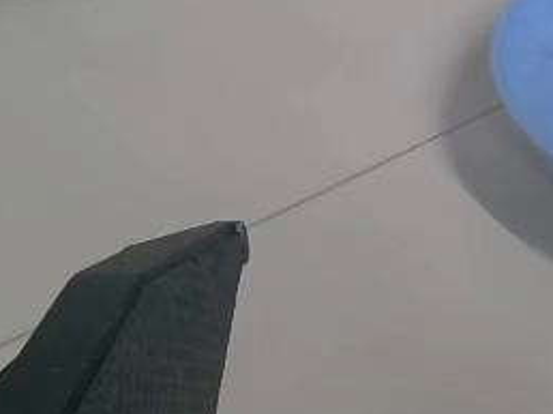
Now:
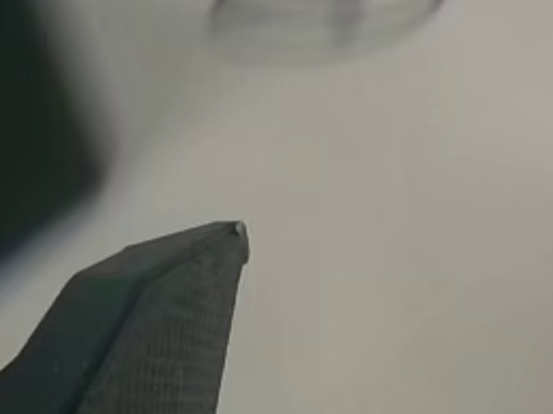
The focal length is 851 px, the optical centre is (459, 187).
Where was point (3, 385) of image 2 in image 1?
on the gripper
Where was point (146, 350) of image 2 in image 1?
on the gripper
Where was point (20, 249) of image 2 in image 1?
out of view
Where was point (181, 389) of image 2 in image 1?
on the gripper
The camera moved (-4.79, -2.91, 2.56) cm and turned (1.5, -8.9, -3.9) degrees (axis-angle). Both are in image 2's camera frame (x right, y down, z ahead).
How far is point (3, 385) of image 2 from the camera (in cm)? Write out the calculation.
In image 1: it moves with the camera, so can't triangulate
Estimated depth: about 6.4 cm
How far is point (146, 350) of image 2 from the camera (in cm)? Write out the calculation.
In image 1: it moves with the camera, so can't triangulate
Estimated depth: about 7.2 cm
